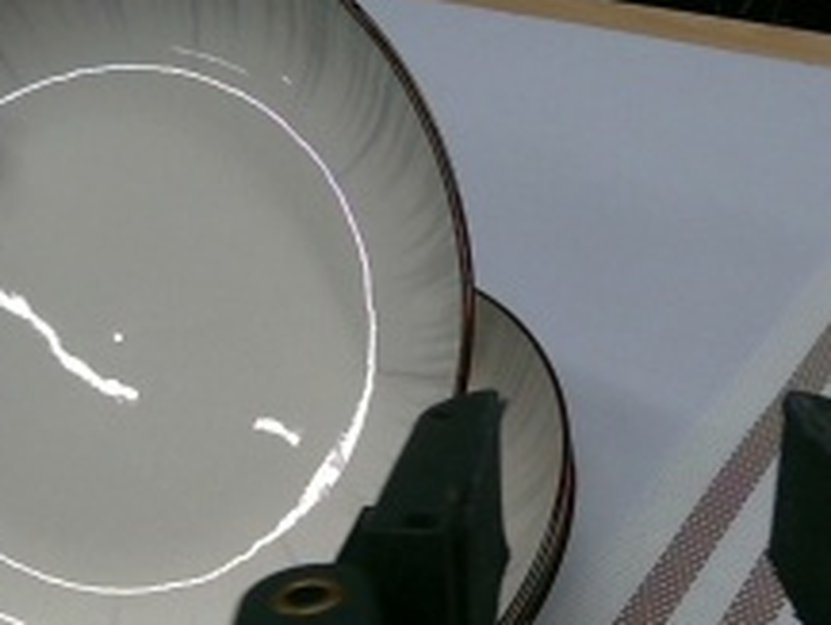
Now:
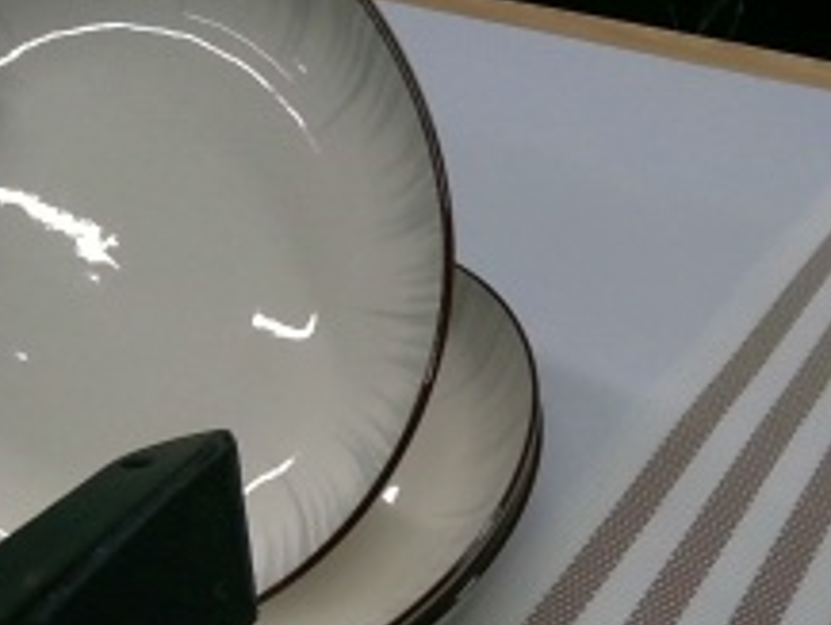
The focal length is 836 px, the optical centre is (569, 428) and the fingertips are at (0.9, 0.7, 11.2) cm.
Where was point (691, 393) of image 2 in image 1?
[753, 411]
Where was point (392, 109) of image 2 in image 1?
[411, 150]
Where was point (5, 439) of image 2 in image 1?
out of view
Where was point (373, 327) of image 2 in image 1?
[391, 389]
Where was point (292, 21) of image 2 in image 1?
[310, 57]
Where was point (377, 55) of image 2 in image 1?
[393, 91]
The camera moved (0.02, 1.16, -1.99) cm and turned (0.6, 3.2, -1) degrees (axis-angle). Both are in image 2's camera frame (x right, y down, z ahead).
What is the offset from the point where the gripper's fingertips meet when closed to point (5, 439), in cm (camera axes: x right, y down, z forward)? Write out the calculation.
In image 1: out of view, so can't triangulate
Depth by eye: about 20.5 cm
Right of the camera: about -14.0 cm
Down from the camera: about 0.3 cm
From the fingertips = (right, down, depth) - fingertips = (-14.0, 0.3, 20.5) - (0.9, 0.7, 11.2) = (-14.9, -0.4, 9.3) cm
Between the fingers? no
